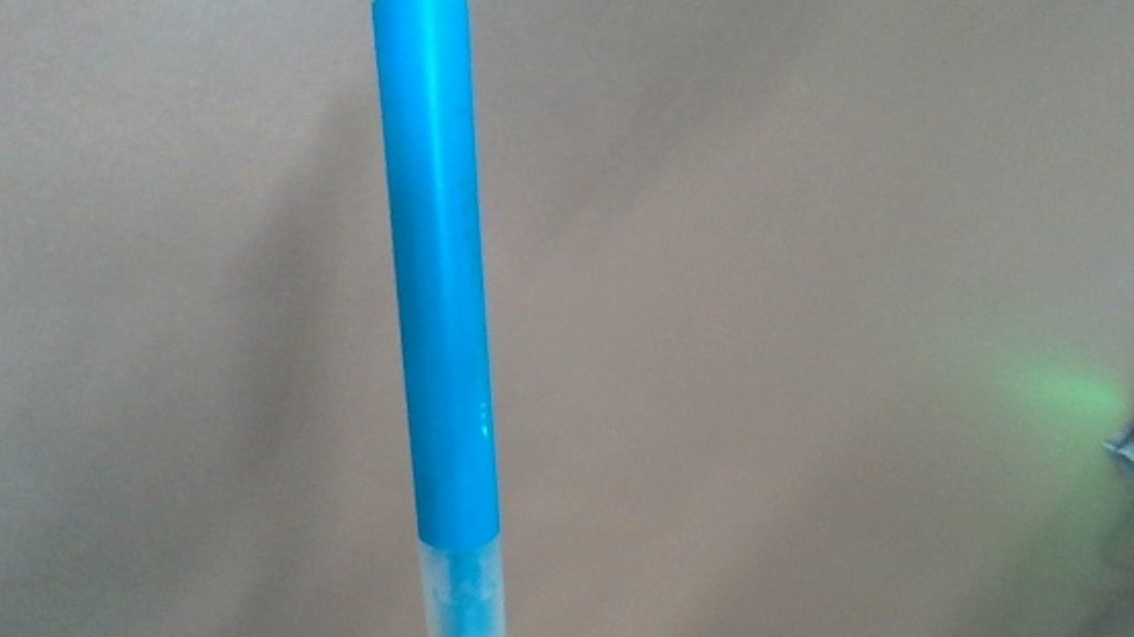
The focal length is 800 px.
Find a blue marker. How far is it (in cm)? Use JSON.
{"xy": [422, 15], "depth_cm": 11.5}
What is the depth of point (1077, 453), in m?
0.461
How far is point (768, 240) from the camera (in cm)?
32.6
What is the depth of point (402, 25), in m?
0.116
